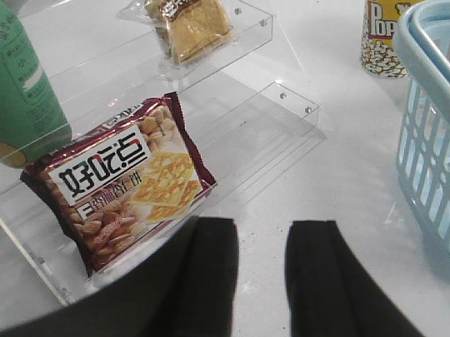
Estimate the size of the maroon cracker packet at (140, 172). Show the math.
True span: about 13.7 cm
Edges: (58, 220), (192, 143)
Apparent span = sqrt((192 - 58)^2 + (220 - 143)^2) = 155 px
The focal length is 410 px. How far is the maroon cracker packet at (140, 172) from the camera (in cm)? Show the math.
Depth = focal length * true span / apparent span = 410 * 13.7 / 155 = 36.2 cm
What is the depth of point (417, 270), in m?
0.39
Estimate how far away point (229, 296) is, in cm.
8.2
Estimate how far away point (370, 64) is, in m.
0.61
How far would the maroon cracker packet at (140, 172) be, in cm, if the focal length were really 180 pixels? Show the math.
Depth = focal length * true span / apparent span = 180 * 13.7 / 155 = 15.9 cm
